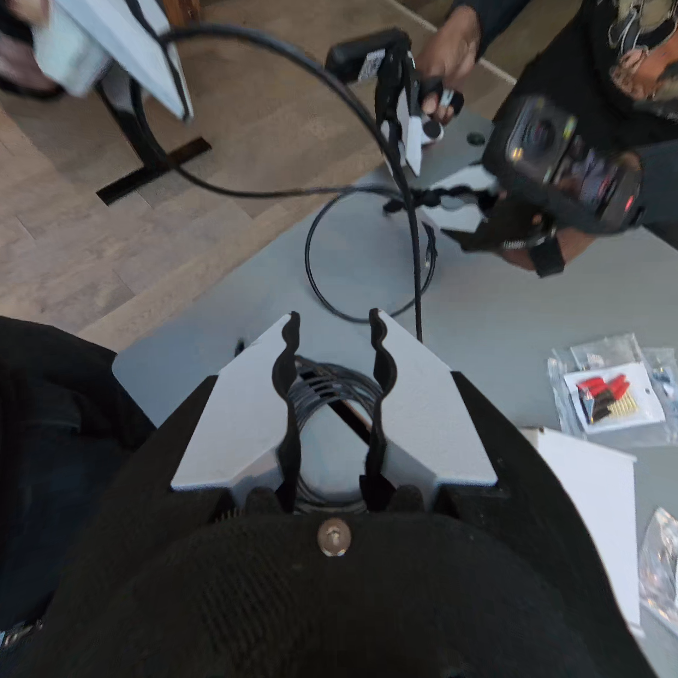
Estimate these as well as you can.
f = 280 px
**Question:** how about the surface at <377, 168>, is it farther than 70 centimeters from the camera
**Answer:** no

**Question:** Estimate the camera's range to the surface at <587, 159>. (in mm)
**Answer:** Close to 175 millimeters.

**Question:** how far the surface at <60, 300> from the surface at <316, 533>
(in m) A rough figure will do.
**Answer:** About 1.55 meters.

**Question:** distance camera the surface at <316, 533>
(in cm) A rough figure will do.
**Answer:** The camera is 5 centimeters from the surface at <316, 533>.

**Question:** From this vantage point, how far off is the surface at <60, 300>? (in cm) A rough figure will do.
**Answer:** 112 centimeters, roughly.

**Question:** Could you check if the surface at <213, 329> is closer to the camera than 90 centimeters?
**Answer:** yes

